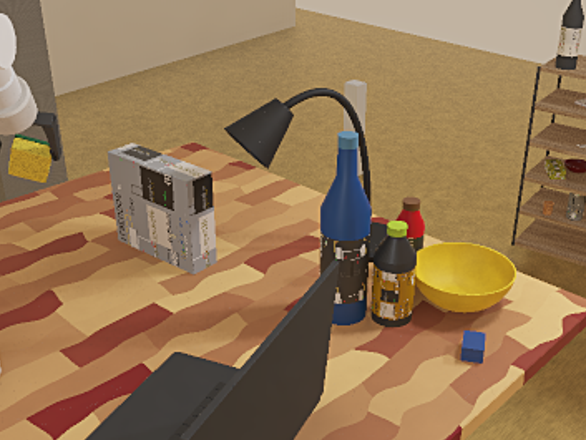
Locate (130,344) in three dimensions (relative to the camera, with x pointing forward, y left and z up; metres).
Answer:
(1.172, 0.239, -0.185)

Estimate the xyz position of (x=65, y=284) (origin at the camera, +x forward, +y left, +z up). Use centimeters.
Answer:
(132.6, 37.4, -10.8)

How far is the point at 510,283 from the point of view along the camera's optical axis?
1.199m

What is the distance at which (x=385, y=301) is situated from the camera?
1184mm

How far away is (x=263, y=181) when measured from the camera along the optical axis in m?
1.704

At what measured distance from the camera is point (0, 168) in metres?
2.687

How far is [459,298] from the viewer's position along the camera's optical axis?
1.176 m

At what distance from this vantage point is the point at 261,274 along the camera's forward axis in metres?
1.350

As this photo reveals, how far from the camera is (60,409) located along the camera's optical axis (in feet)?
3.426

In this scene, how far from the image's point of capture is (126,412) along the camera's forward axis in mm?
1017

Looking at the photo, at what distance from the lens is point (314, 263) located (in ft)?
4.544

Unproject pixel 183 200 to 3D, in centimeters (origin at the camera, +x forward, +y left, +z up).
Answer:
(129.5, 17.7, 3.2)
